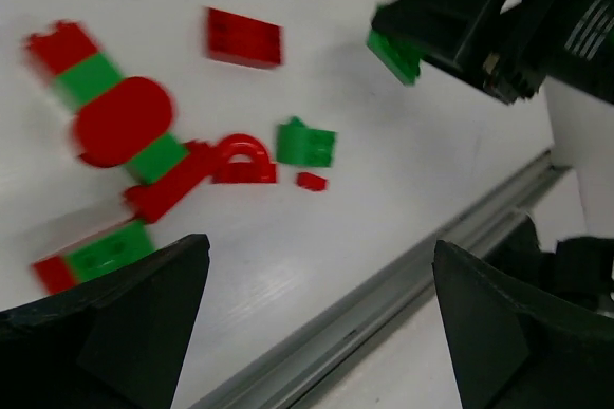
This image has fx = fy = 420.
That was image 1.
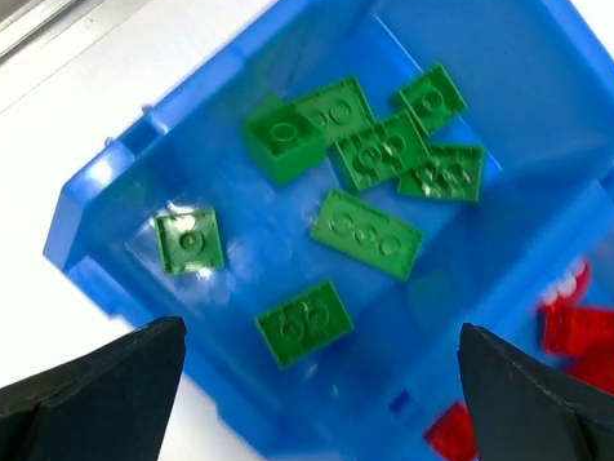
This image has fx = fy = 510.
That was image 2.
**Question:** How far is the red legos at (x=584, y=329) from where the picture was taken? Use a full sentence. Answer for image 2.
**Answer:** In camera coordinates, the red legos at (x=584, y=329) has a depth of 326 mm.

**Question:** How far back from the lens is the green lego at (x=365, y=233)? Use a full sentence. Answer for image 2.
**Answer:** The depth of the green lego at (x=365, y=233) is 301 mm.

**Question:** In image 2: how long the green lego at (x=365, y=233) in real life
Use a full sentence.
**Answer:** Lengthwise, the green lego at (x=365, y=233) comes in at around 64 mm.

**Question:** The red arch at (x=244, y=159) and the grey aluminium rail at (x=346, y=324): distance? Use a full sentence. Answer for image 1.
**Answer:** The straight-line distance between the red arch at (x=244, y=159) and the grey aluminium rail at (x=346, y=324) is 192 mm.

